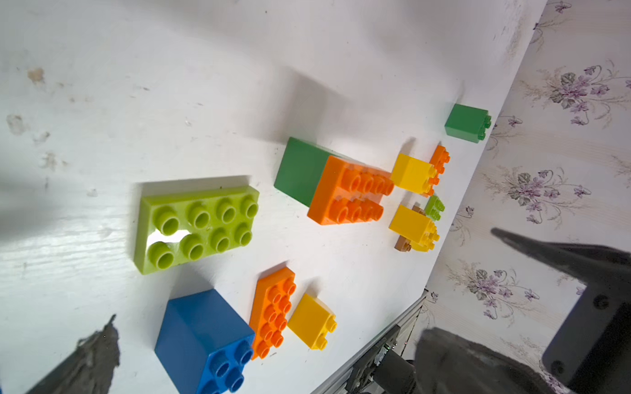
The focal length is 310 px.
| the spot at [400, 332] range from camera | 77cm |
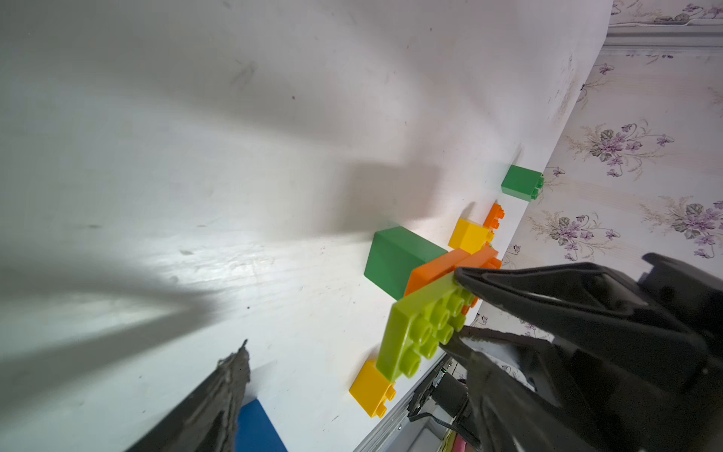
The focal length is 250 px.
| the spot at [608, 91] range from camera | 61cm |
